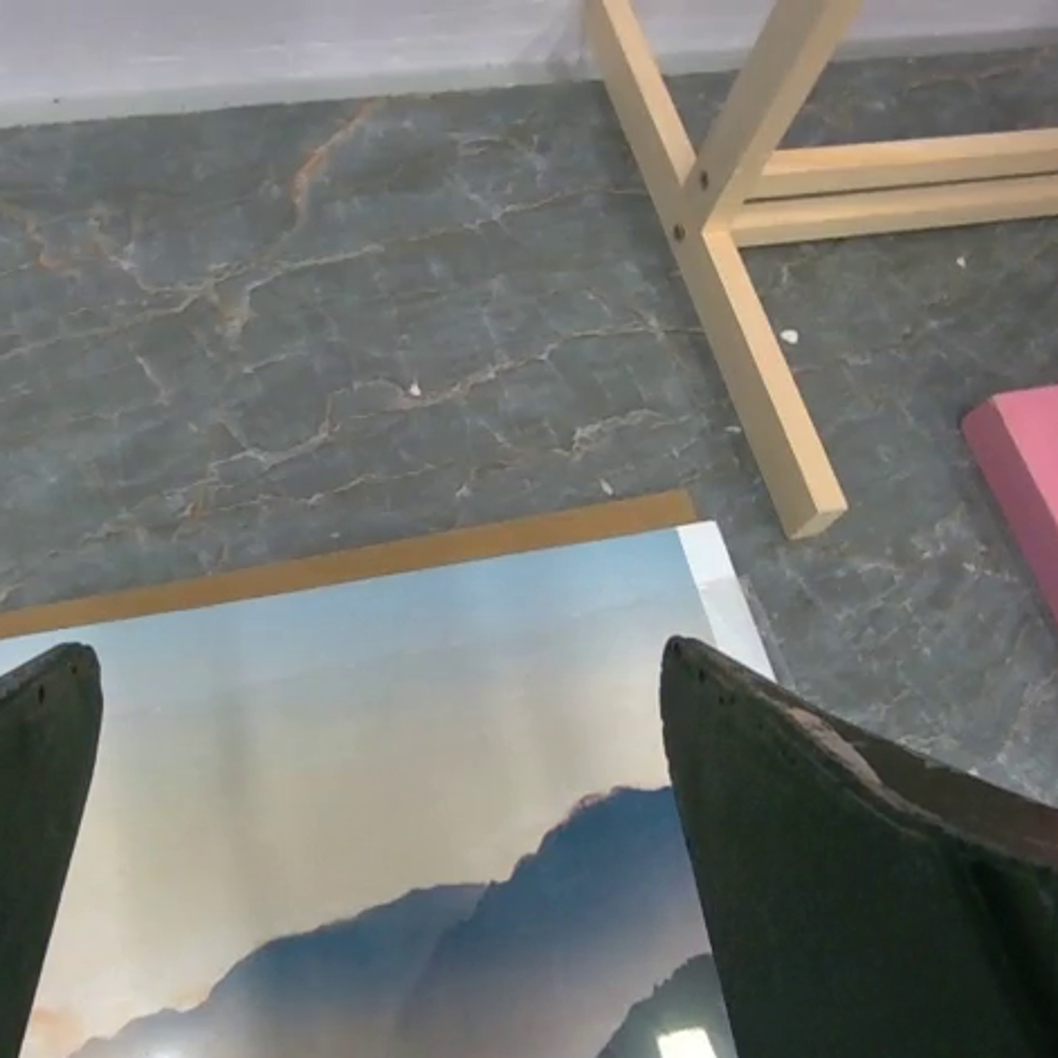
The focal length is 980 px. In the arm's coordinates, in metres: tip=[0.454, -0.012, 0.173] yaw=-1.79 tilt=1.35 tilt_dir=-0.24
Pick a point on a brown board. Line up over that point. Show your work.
Brown board: pixel (230, 589)
Spot straight below the gripper: (343, 842)
Offset right in the picture ≈ -0.038 m
Offset up in the picture ≈ 0.081 m
Picture right, in the arm's axes = (cos(yaw), sin(yaw)) = (cos(-1.79), sin(-1.79)) = (-0.217, -0.976)
Picture up, in the arm's axes = (-sin(yaw), cos(yaw)) = (0.976, -0.217)
Move = offset right · picture right + offset up · picture up = -0.038 · (-0.217, -0.976) + 0.081 · (0.976, -0.217) = (0.087, 0.020) m
Goal = tip + move = (0.454, -0.012) + (0.087, 0.020) = (0.541, 0.008) m
Length of the move = √(0.087² + 0.020²) = 0.089 m
Lined up to begin with (within 0.02 m)? 0.089 ≥ 0.02, so no
